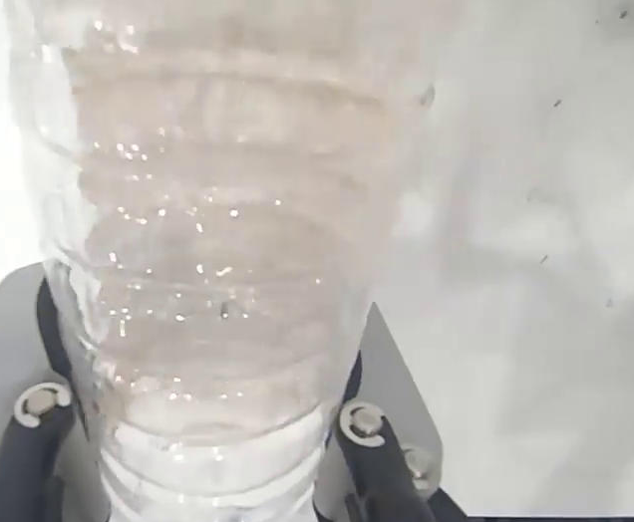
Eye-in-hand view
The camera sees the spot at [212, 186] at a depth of 2.8 in.
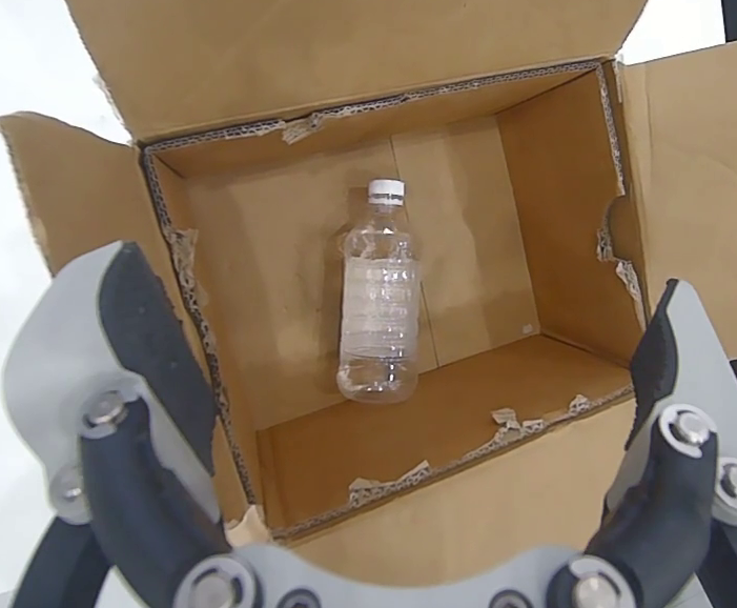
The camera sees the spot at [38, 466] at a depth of 16.4 in.
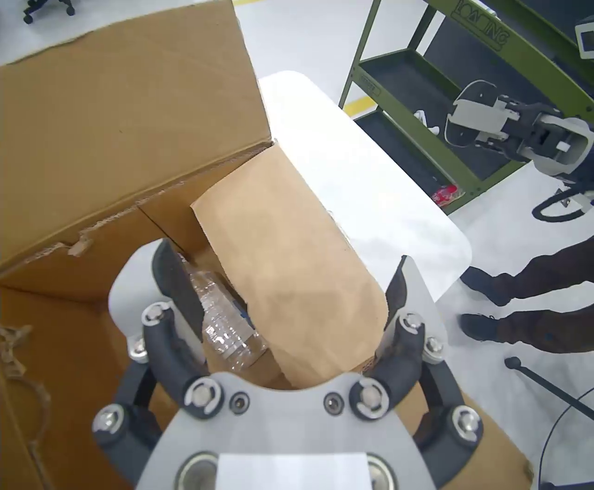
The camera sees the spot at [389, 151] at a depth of 44.6 in.
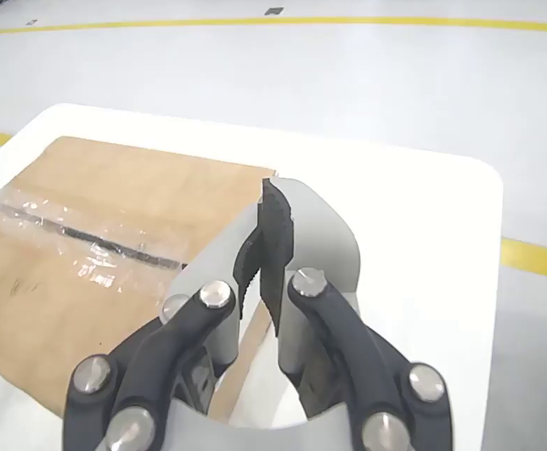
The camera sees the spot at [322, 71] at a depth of 70.7 in.
